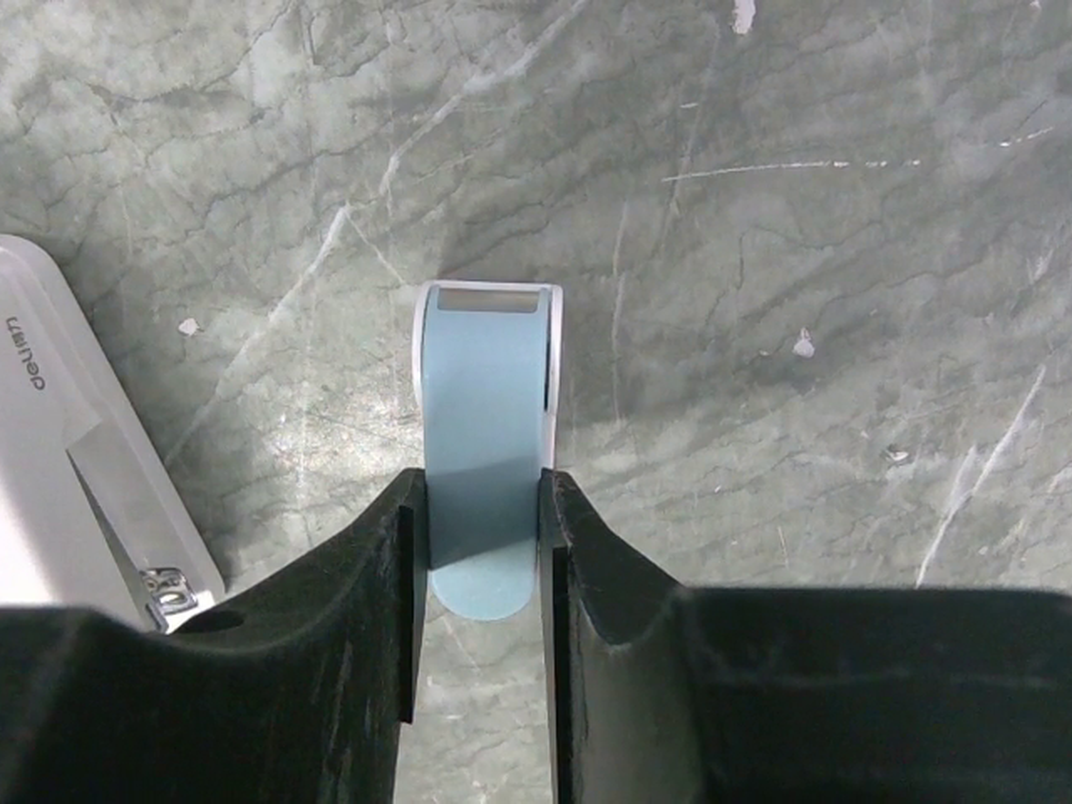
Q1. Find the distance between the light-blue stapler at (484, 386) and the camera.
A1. Somewhere near 13 cm.

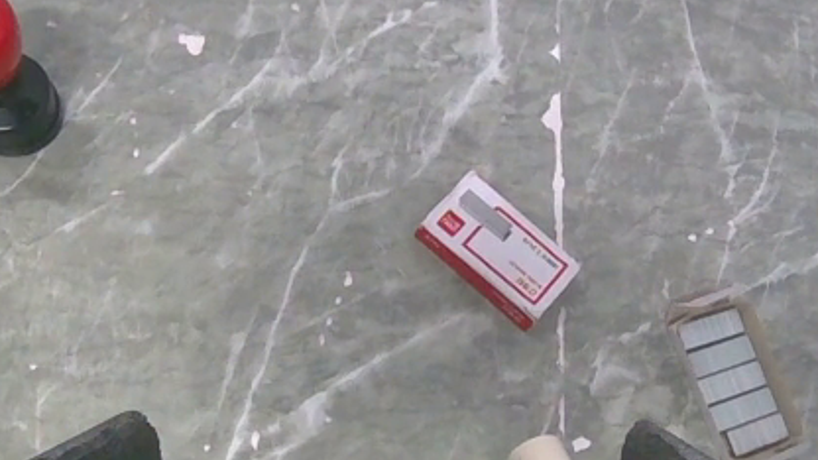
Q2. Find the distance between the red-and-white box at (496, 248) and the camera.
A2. Somewhere near 38 cm.

